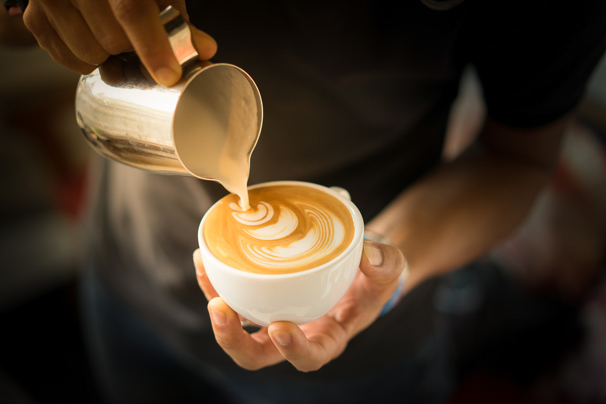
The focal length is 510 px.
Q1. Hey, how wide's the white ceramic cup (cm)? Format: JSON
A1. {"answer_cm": 8.7}

